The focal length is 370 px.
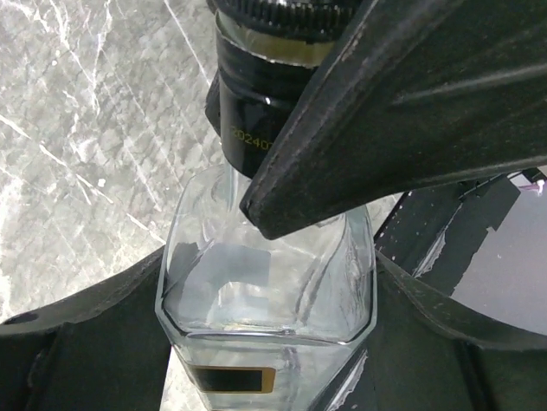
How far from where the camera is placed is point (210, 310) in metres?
0.098

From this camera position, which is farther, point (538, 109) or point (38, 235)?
point (38, 235)

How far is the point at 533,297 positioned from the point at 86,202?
1.733 ft

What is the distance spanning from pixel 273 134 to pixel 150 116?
1.105 feet

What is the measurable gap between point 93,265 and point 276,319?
0.307m

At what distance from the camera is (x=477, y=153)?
0.074 metres

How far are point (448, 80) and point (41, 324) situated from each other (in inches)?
3.29

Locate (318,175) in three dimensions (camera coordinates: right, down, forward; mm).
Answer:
(8, -5, 67)

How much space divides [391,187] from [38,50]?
40.1 centimetres

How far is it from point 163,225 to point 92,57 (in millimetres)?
177

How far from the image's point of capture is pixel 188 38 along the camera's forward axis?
0.391 m

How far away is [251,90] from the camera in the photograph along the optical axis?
0.216ft

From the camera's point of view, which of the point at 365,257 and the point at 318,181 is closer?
the point at 318,181

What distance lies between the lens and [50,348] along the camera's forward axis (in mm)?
60

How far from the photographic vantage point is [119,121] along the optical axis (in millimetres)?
369

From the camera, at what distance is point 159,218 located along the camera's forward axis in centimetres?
36.9

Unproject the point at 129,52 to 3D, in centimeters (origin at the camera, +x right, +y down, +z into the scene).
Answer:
(-14.3, -15.2, 37.7)

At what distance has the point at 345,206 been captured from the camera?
76 millimetres

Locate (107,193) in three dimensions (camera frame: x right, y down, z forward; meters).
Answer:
(-0.157, -0.011, 0.361)

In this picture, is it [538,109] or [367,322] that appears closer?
[538,109]

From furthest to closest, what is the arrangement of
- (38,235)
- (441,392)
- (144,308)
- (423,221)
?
1. (423,221)
2. (38,235)
3. (144,308)
4. (441,392)

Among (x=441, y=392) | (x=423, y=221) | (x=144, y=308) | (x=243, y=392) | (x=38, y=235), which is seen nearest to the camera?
(x=441, y=392)

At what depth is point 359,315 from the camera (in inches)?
4.10
